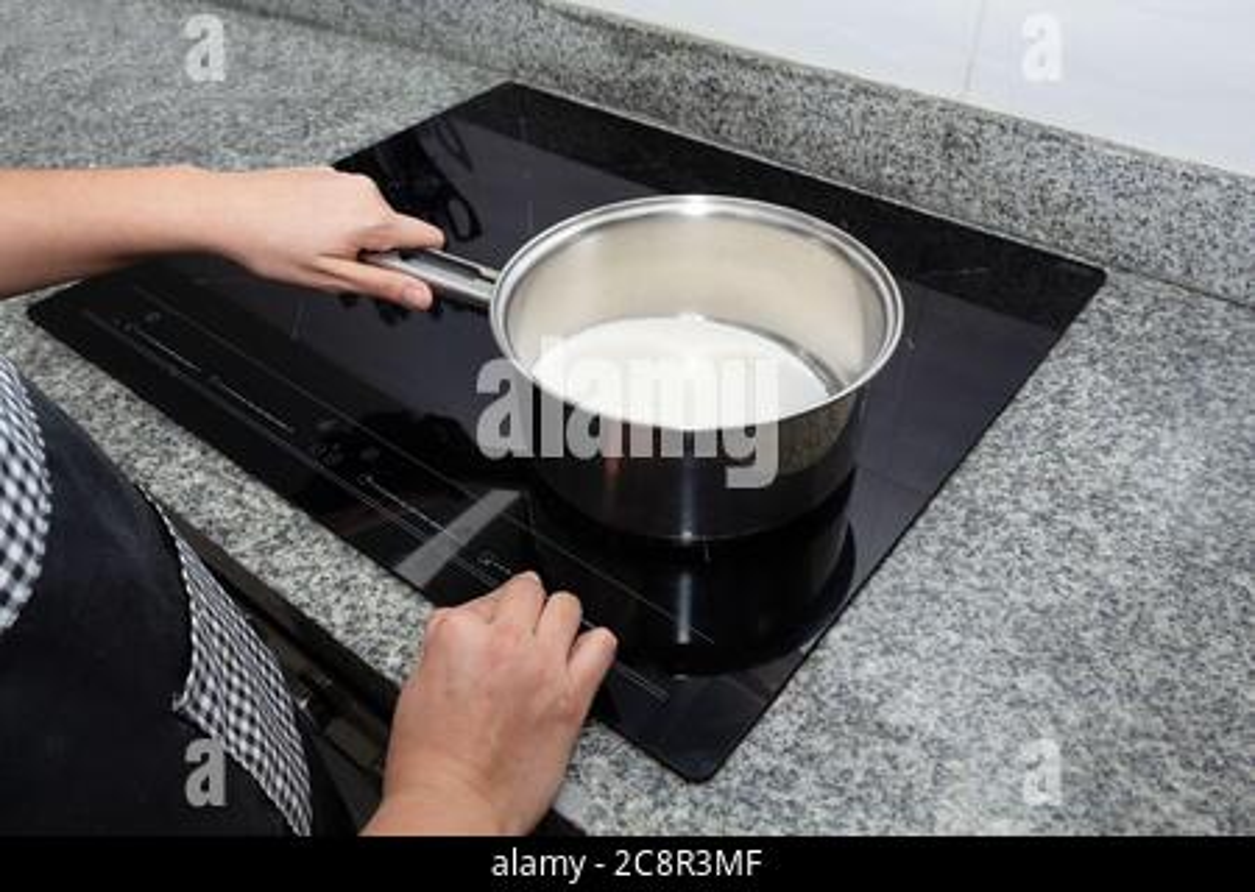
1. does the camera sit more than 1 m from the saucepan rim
nope
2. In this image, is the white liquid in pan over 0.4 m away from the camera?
yep
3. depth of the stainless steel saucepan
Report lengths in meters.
The camera is 0.838 m from the stainless steel saucepan.
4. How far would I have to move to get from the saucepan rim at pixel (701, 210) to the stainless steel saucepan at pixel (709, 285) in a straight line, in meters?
My estimate is 0.048 m.
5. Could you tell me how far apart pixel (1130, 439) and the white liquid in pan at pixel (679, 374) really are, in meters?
Roughly 0.224 m in a straight line.
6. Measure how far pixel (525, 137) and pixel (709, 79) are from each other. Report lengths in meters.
Approximately 0.131 m.
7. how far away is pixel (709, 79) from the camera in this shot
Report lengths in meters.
Roughly 0.975 m from the viewpoint.
